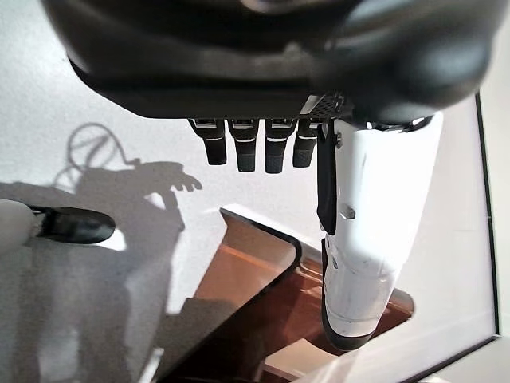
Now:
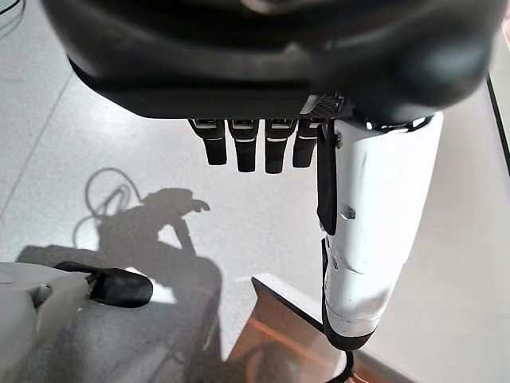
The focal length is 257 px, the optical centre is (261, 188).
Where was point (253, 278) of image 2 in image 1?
[221, 208]
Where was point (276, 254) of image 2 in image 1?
[243, 185]
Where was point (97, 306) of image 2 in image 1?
[58, 243]
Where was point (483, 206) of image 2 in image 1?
[447, 131]
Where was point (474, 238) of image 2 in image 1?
[436, 161]
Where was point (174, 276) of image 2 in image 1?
[138, 210]
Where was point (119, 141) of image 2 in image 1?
[50, 68]
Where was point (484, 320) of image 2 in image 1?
[440, 234]
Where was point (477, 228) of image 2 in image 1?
[440, 152]
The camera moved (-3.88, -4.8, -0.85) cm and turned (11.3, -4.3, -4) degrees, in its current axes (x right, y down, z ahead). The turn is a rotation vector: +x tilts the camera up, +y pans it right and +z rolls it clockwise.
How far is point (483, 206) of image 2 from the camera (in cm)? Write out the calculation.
In image 1: (447, 131)
Lens distortion: small
Corrected for the turn = (447, 131) rotated by (-11.3, 4.3, 4) degrees = (476, 195)
Disparity in y = 195 − 206 = -11 px
Pixels from centre = 195 − 188 = 7 px
Depth = (focal length × move down − pixels from centre × move ahead) ÷ disparity = (257 × (-4.8) − 7 × (-0.85)) ÷ (-11) = (-1233.6 − (-5.95)) ÷ (-11) = -1227.65 ÷ (-11) = 111.6 cm
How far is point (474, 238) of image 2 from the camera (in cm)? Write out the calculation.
In image 1: (436, 161)
Lens distortion: small
Corrected for the turn = (436, 161) rotated by (-11.3, 4.3, 4) degrees = (466, 226)
Disparity in y = 226 − 238 = -12 px
Pixels from centre = 226 − 188 = 38 px
Depth = (focal length × move down − pixels from centre × move ahead) ÷ disparity = (257 × (-4.8) − 38 × (-0.85)) ÷ (-12) = (-1233.6 − (-32.3)) ÷ (-12) = -1201.3 ÷ (-12) = 100.1 cm
